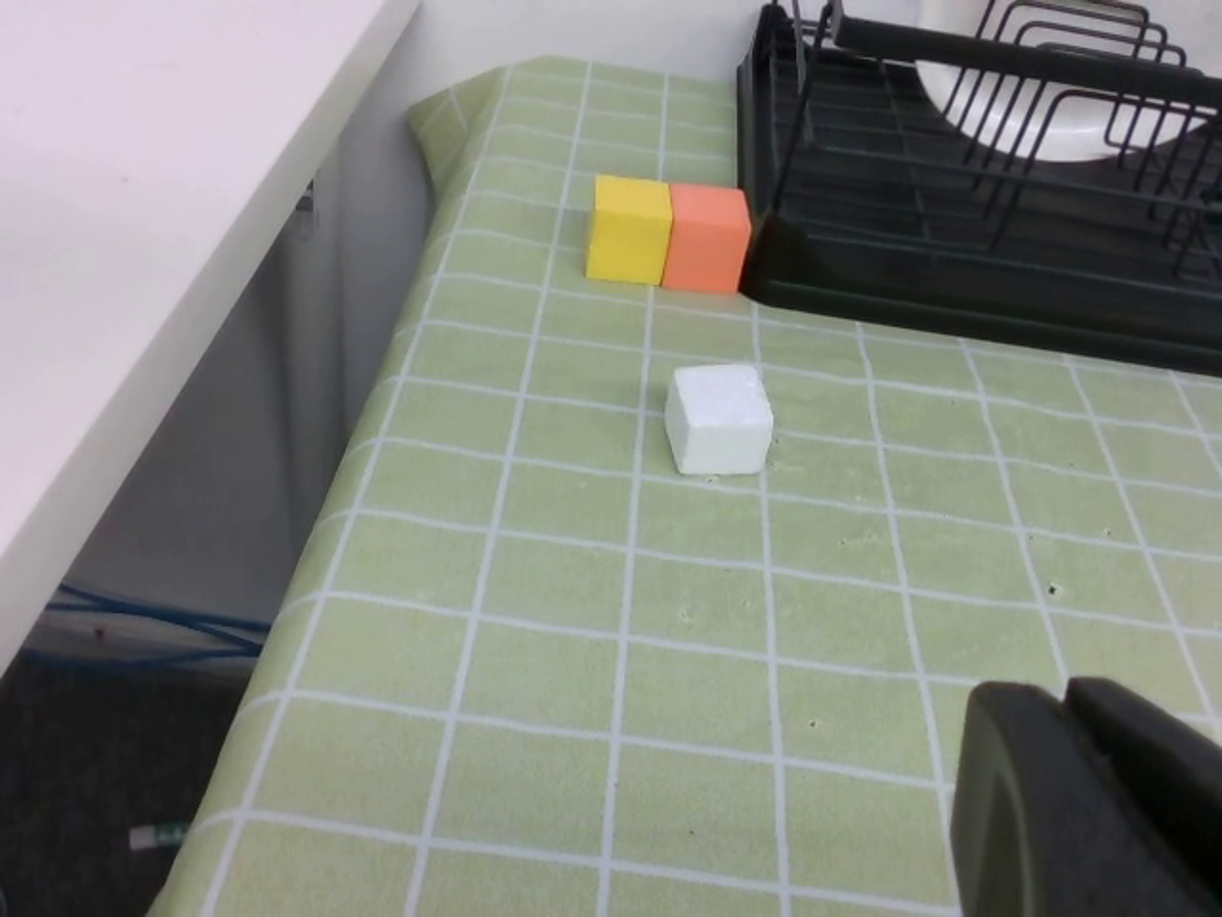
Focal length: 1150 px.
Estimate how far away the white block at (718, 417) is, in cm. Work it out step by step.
Actual span ~ 4.2 cm
Edges: (718, 365), (718, 474)
Span in the image = 474 - 365 = 109 px
Depth = focal length * actual span / span in the image = 1150 * 4.2 / 109 = 44.3 cm
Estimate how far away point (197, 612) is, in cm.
110.1
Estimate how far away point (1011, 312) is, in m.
0.52
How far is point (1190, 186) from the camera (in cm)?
60.8
